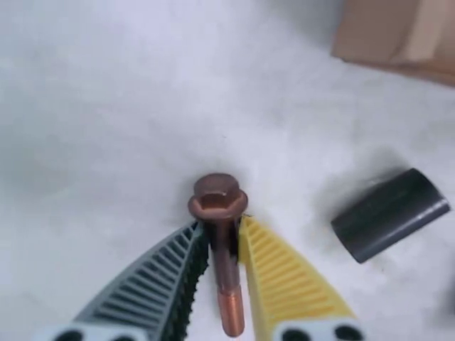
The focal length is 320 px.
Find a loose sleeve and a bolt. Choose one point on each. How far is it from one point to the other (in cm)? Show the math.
Loose sleeve: at (389, 223), depth ~ 10.5 cm
Bolt: at (217, 202), depth ~ 11.0 cm
Offset across the image ~ 5.7 cm
Depth offset = 11.0 - 10.5 = 0.5 cm
Distance = sqrt(offset across the image**2 + depth offset**2) = sqrt(5.7**2 + 0.5**2) = 5.7 cm
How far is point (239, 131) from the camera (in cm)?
11.2
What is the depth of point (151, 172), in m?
0.12
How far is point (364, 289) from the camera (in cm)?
13.3
